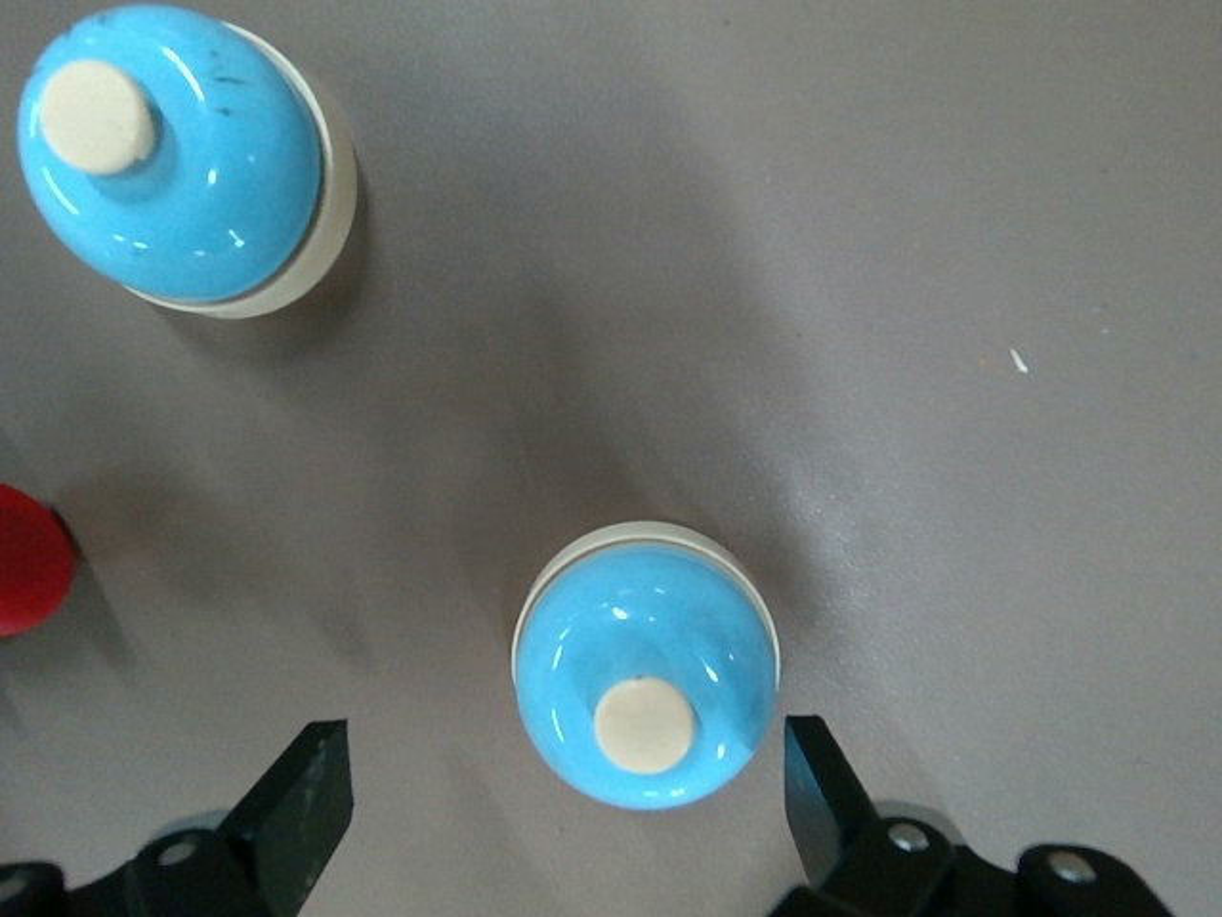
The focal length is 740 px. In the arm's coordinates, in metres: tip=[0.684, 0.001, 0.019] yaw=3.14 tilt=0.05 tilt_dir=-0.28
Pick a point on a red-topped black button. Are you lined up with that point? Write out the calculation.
Red-topped black button: pixel (23, 560)
Where the gripper would land: (566, 730)
Gap right in the image ≈ -0.128 m
Gap up in the image ≈ 0.037 m
Image right, in the arm's axes = (cos(yaw), sin(yaw)) = (cos(3.14), sin(3.14)) = (-1.000, 0.002)
Image up, in the arm's axes = (-sin(yaw), cos(yaw)) = (-0.002, -1.000)
Move = gap right * image right + gap up * image up = -0.128 * (-1.000, 0.002) + 0.037 * (-0.002, -1.000) = (0.128, -0.037) m
New position = tip + move = (0.684, 0.001) + (0.128, -0.037) = (0.812, -0.036) m
Length of the move = sqrt(0.128^2 + (-0.037)^2) = 0.133 m
Lined up (within 0.02 m)? 0.133 >= 0.02, so no
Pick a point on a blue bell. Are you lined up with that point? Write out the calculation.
Blue bell: pixel (644, 669)
Where the gripper would land: (566, 730)
Gap right in the image ≈ 0.018 m
Gap up in the image ≈ 0.020 m
Image right, in the arm's axes = (cos(yaw), sin(yaw)) = (cos(3.14), sin(3.14)) = (-1.000, 0.002)
Image up, in the arm's axes = (-sin(yaw), cos(yaw)) = (-0.002, -1.000)
Move = gap right * image right + gap up * image up = 0.018 * (-1.000, 0.002) + 0.020 * (-0.002, -1.000) = (-0.018, -0.020) m
New position = tip + move = (0.684, 0.001) + (-0.018, -0.020) = (0.666, -0.019) m
Length of the move = sqrt((-0.018)^2 + (-0.020)^2) = 0.027 m
Lined up (within 0.02 m)? 0.027 >= 0.02, so no
